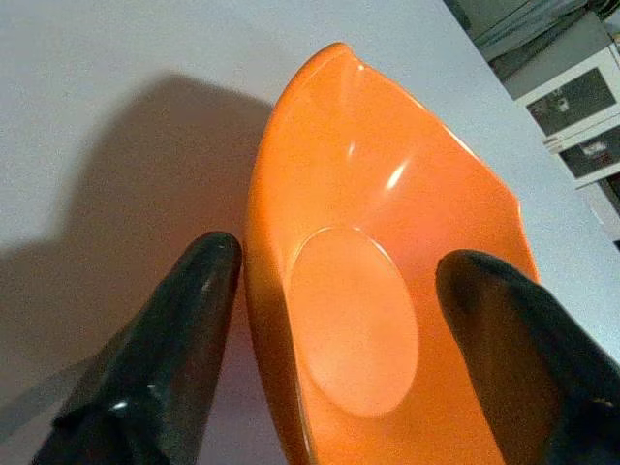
Depth reading at pixel <36, 39>?
Answer:
Looks like 12.4 cm.
Is pixel <227, 19> nearer the camera than pixel <265, 304> is?
Answer:
no
Quick one: depth of pixel <184, 361>?
Answer:
It's about 6.2 cm away.
